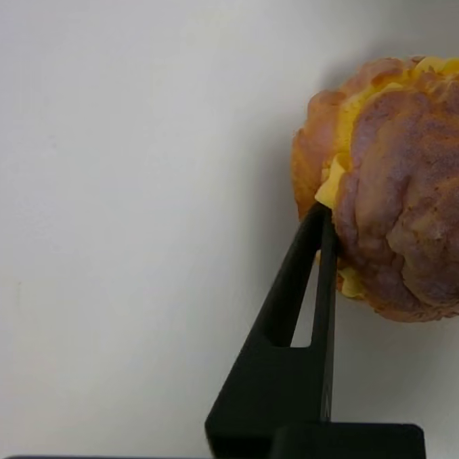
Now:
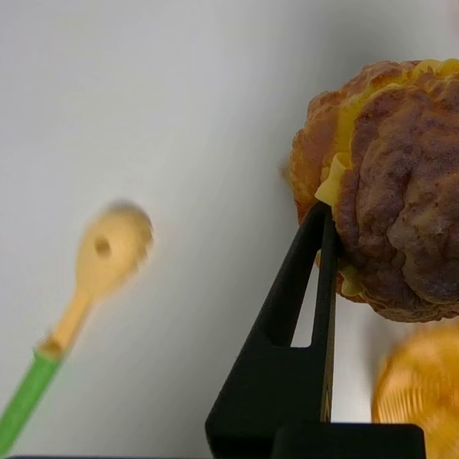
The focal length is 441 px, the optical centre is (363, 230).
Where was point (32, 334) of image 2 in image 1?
out of view
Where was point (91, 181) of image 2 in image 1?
out of view
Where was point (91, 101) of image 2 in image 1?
[24, 401]
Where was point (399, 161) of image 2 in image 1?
moved
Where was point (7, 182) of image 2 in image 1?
out of view
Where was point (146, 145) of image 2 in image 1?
out of view
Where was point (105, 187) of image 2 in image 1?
out of view
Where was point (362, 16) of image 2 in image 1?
out of view
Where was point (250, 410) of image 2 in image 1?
on the gripper
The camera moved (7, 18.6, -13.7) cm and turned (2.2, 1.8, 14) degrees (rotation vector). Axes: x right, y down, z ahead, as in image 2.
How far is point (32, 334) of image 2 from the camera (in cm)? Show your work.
Same point in image 1: out of view, so can't triangulate
Depth by eye: about 28.4 cm
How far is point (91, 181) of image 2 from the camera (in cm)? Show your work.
Same point in image 1: out of view, so can't triangulate
Depth by eye: about 28.9 cm
